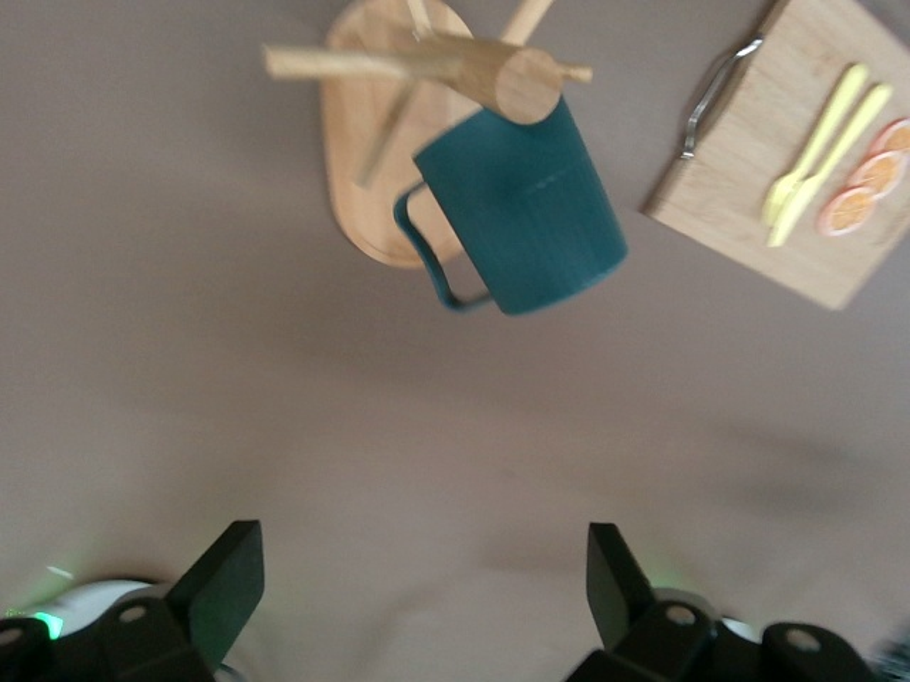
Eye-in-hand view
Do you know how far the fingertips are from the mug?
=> approximately 160 mm
